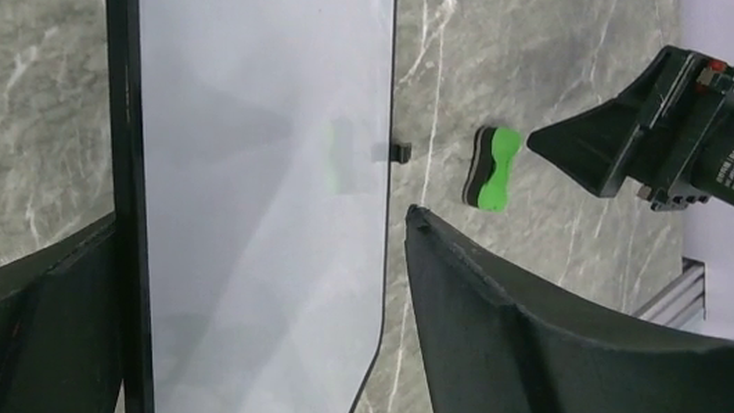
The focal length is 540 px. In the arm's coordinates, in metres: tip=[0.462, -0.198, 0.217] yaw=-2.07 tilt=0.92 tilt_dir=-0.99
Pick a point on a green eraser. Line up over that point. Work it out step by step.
Green eraser: pixel (497, 144)
Where the gripper would land: (112, 148)
Error right in the image: about 0.314 m
Error up in the image: about -0.008 m
Image right, in the arm's axes = (cos(yaw), sin(yaw)) = (cos(-2.07), sin(-2.07)) = (-0.479, -0.878)
Image up, in the arm's axes = (-sin(yaw), cos(yaw)) = (0.878, -0.479)
Move = error right * image right + error up * image up = 0.314 * (-0.479, -0.878) + (-0.008) * (0.878, -0.479) = (-0.157, -0.272) m
Target = tip + move = (0.462, -0.198) + (-0.157, -0.272) = (0.305, -0.470) m
Distance to move = sqrt((-0.157)^2 + (-0.272)^2) = 0.314 m
Lined up already (within 0.02 m)? 0.314 >= 0.02, so no
